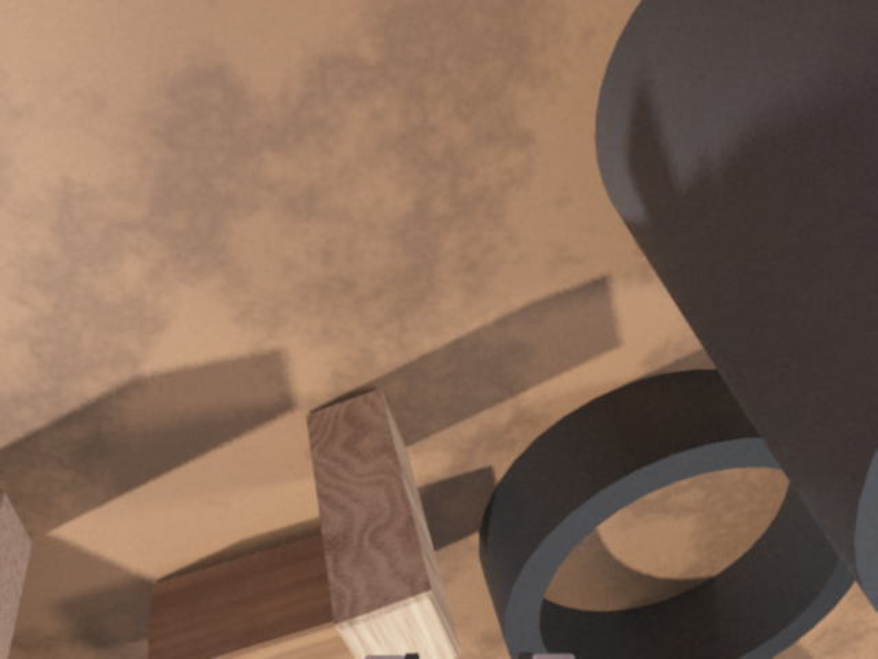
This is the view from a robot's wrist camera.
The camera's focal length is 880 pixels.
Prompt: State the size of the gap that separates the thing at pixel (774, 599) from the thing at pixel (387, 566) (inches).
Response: 1.0

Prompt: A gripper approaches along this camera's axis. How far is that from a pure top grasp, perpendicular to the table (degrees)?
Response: 37

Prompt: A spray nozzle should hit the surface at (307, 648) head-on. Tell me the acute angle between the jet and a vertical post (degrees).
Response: 0

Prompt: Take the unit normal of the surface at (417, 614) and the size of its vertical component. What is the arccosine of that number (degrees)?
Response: 0

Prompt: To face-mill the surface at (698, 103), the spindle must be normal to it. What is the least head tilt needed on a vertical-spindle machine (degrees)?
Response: 86

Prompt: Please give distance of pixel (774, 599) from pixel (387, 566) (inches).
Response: 5.2

